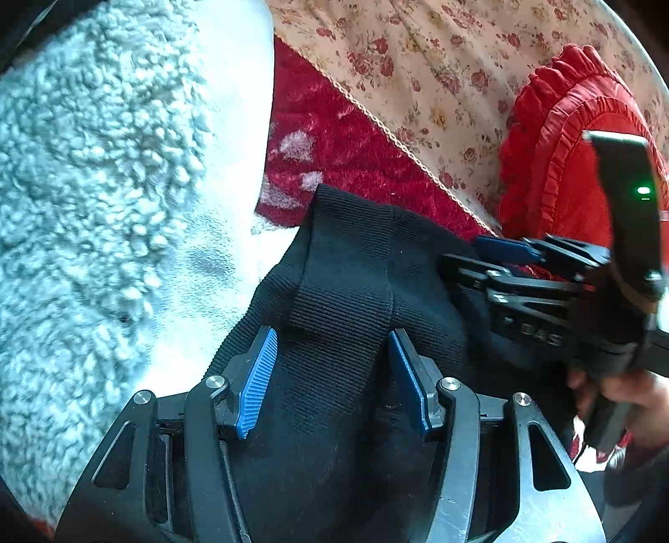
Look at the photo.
Q: distance between the red blanket at (x=335, y=138) and the pants at (x=347, y=292)? 12.9cm.
Would the red blanket at (x=335, y=138) be more than 7cm from the camera in this shot? (Y/N) Y.
point (x=505, y=182) or the pants at (x=347, y=292) nearer to camera The pants at (x=347, y=292).
Measure point (x=136, y=201) to point (x=220, y=192), straight line. 4.4cm.
Calculate the distance from point (x=371, y=440) to point (x=244, y=471). 6.3cm.
At what distance from the camera does point (x=244, y=471) appear? 8.3cm.
